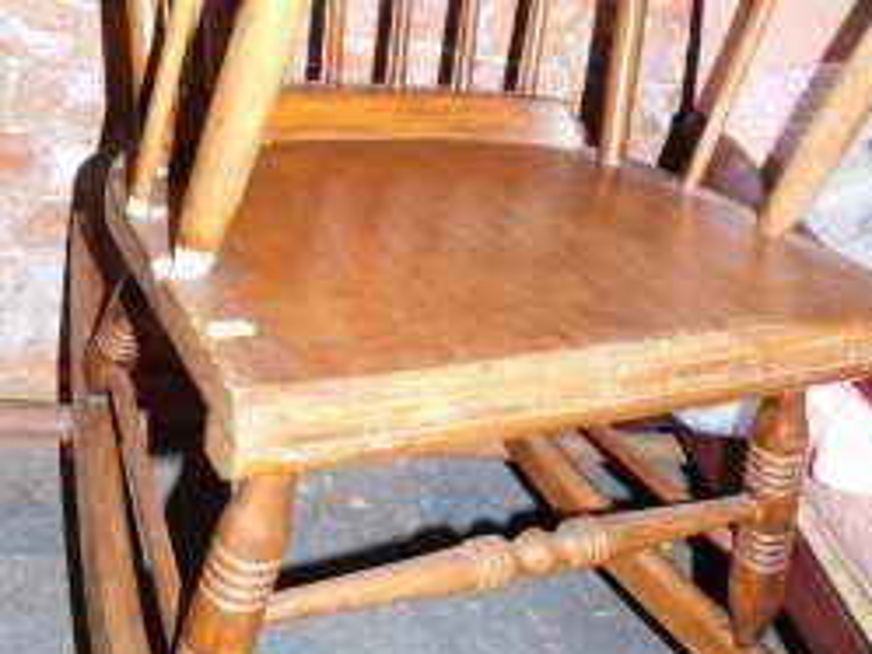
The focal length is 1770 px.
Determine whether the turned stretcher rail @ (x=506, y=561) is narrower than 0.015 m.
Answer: no
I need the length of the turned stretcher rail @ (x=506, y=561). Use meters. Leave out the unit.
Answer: 0.38
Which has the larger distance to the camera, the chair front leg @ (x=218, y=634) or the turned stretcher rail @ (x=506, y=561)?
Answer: turned stretcher rail
